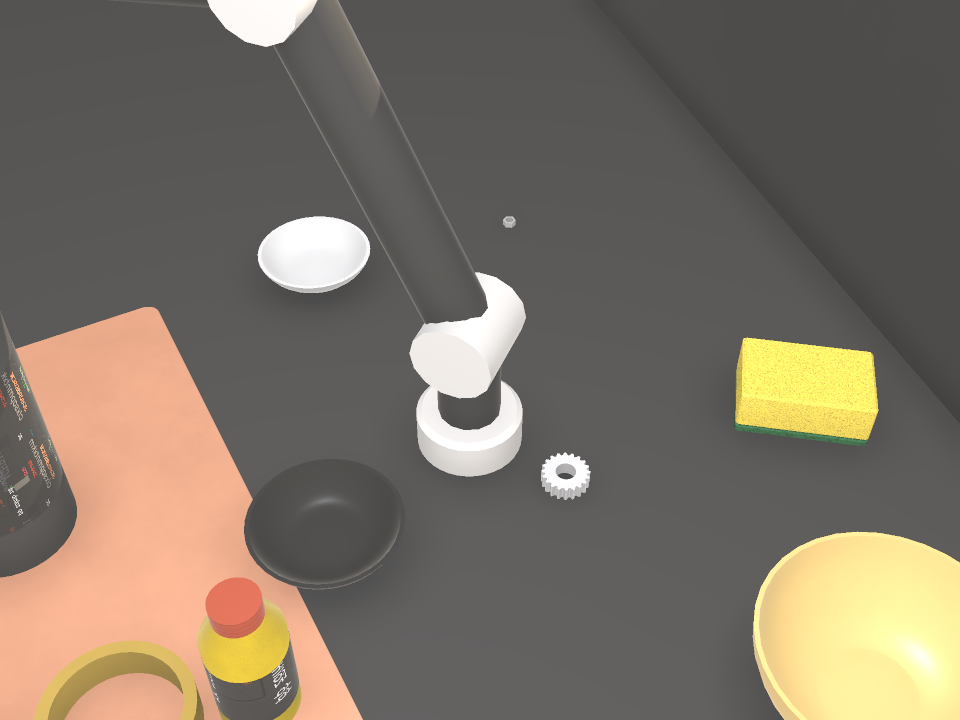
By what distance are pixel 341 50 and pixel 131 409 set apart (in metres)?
0.353

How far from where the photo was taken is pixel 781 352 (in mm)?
846

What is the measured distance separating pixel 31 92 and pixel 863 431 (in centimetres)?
86.1

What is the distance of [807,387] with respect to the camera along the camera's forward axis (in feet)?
2.694

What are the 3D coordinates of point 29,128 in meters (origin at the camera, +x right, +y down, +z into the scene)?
(-0.435, -0.223, 1.118)

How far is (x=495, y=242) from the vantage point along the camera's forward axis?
3.267 ft

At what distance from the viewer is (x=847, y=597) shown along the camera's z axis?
72.0cm

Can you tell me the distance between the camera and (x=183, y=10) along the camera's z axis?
4.203 feet

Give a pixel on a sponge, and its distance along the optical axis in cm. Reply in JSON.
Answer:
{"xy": [805, 391], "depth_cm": 81.8}

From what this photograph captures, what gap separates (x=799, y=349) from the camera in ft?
2.783

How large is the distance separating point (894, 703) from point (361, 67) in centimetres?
48.3

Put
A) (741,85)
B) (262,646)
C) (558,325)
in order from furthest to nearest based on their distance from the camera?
(741,85), (558,325), (262,646)

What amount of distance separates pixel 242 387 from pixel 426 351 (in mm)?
197

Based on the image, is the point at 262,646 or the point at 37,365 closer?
the point at 262,646

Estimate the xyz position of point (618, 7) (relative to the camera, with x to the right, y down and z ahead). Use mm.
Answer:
(148, -377, 1238)

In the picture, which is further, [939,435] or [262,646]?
[939,435]

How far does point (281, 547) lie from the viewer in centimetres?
76.4

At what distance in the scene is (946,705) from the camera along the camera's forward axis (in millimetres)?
681
